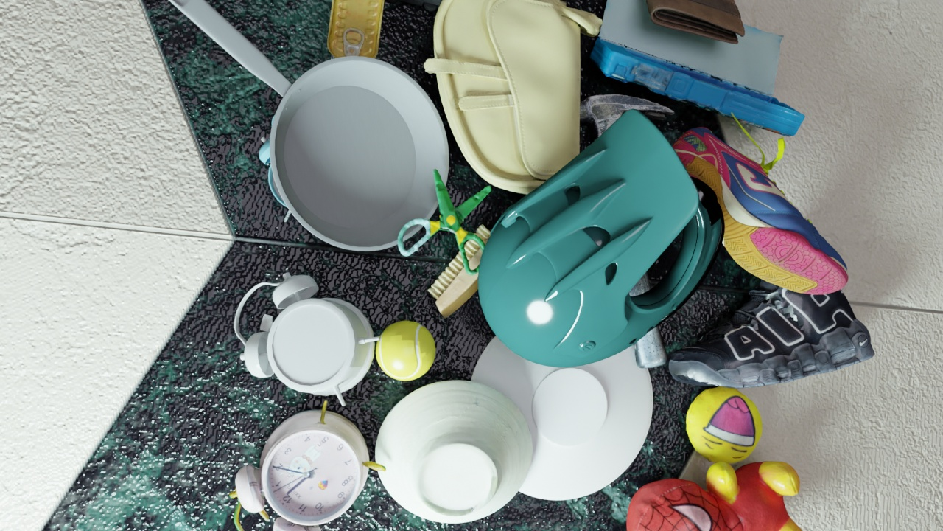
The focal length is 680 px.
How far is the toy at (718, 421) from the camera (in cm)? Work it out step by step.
Endpoints: (727, 387), (727, 463)
Actual size: about 9.2 cm
Size in the image = 463 - 387 = 76 px
Distance = focal length * actual size / size in the image = 680 * 9.2 / 76 = 82.3 cm
